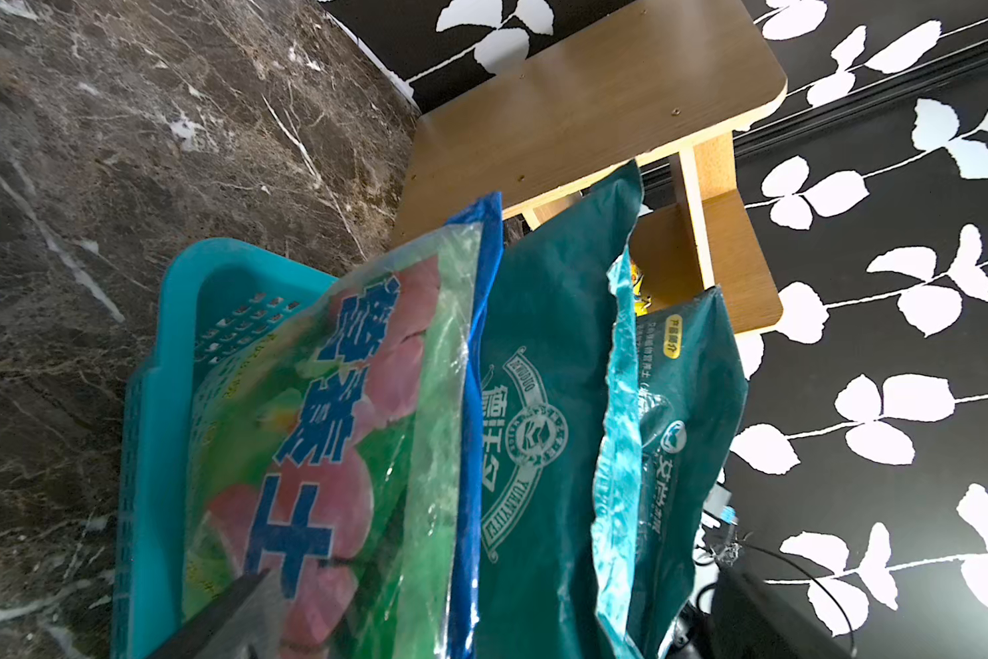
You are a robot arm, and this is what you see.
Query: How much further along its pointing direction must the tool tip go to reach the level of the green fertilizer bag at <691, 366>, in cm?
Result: 15.1 centimeters ahead.
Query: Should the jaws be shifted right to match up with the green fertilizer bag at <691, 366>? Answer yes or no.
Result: yes
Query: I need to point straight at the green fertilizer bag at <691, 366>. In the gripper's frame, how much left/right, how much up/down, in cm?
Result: It's 10.5 centimeters right and 3.5 centimeters down.
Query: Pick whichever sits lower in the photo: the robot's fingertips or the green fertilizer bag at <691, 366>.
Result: In the photo, the robot's fingertips appear lower than the green fertilizer bag at <691, 366>.
